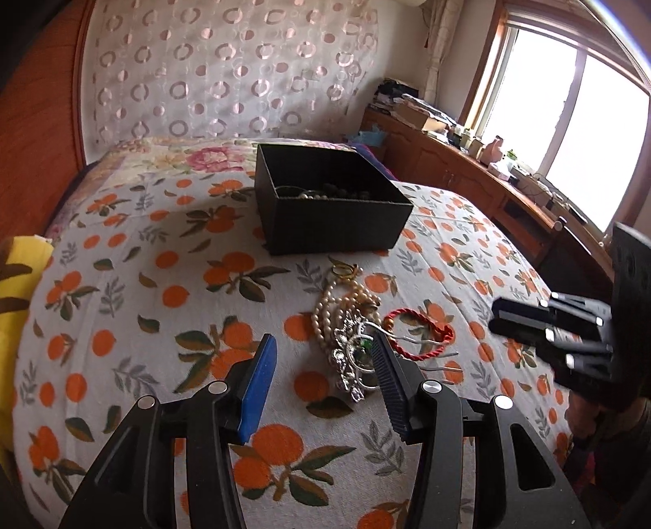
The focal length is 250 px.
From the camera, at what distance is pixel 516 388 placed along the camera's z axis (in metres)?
0.165

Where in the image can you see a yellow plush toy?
[16,305]

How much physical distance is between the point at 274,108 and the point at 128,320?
2.069 meters

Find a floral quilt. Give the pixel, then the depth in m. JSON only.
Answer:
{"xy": [183, 157], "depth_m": 0.889}

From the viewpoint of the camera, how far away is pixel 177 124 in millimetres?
1408

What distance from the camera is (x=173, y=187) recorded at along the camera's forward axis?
0.249m

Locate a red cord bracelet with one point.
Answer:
(421, 338)

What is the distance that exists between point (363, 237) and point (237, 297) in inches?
4.77

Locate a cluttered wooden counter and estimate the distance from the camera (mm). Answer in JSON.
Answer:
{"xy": [468, 163], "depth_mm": 1192}

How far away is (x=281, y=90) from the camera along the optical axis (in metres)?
1.545

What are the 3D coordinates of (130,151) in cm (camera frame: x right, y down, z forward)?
(-91.0, -58.9, 79.1)

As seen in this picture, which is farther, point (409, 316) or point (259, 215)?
point (259, 215)

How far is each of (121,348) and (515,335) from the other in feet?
0.881

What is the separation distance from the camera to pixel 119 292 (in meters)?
0.143

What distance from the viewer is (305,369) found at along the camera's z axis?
14.7 cm

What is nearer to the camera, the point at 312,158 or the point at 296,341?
the point at 296,341

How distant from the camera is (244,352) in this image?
0.475ft

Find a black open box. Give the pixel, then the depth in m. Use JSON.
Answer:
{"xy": [326, 204], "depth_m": 0.182}

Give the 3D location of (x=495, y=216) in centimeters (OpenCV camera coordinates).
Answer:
(93.0, -33.3, 111.2)

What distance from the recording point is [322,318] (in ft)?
0.576

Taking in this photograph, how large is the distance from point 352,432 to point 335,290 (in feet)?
0.357

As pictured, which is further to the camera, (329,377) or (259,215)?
(259,215)
